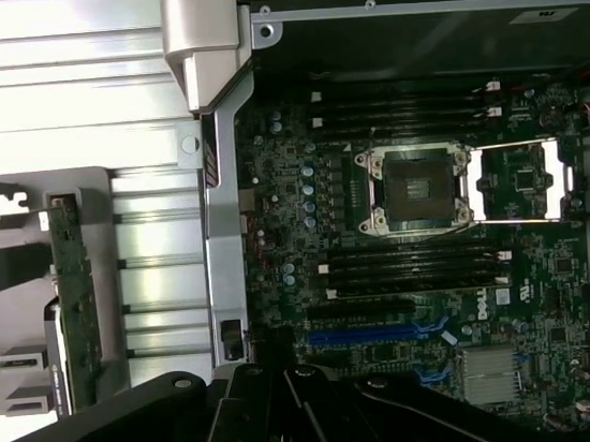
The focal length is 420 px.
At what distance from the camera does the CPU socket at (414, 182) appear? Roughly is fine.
35 centimetres

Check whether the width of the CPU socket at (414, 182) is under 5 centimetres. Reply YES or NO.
NO

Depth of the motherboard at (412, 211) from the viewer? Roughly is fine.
35 centimetres

